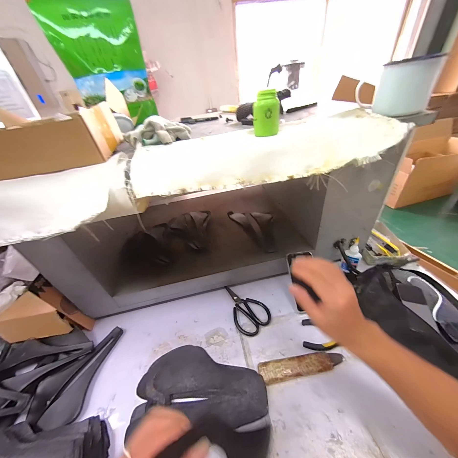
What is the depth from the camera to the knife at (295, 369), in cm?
43.7
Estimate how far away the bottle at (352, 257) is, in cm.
58.6
